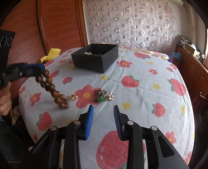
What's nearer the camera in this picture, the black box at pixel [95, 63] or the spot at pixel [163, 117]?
The spot at pixel [163, 117].
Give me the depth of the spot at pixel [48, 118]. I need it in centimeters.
14.0 cm.
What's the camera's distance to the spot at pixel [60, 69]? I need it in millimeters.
291 mm.
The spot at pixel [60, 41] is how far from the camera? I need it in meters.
0.836 m.
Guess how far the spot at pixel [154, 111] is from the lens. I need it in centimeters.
13.7 cm.
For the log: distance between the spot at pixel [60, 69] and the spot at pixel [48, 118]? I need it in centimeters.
21.5 cm.
